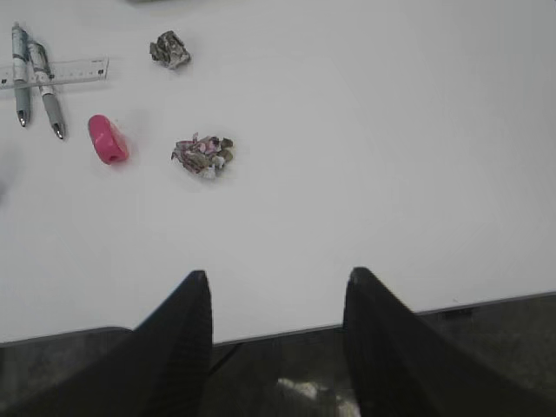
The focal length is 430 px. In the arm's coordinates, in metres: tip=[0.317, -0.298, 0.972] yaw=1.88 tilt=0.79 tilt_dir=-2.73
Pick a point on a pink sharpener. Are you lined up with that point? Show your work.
Pink sharpener: at (109, 140)
Where the gripper would land, going straight down: (299, 323)
Offset right in the image ≈ -0.156 m
Offset up in the image ≈ 0.150 m
Image right, in the arm's axes = (cos(yaw), sin(yaw)) = (cos(1.88), sin(1.88)) = (-0.304, 0.953)
Image up, in the arm's axes = (-sin(yaw), cos(yaw)) = (-0.953, -0.304)
Move = offset right × image right + offset up × image up = -0.156 × (-0.304, 0.953) + 0.150 × (-0.953, -0.304) = (-0.096, -0.194) m
Goal = tip + move = (0.317, -0.298) + (-0.096, -0.194) = (0.221, -0.492) m
Length of the move = √((-0.096)² + (-0.194)²) = 0.216 m
Lined up (within 0.02 m)? 0.216 ≥ 0.02, so no
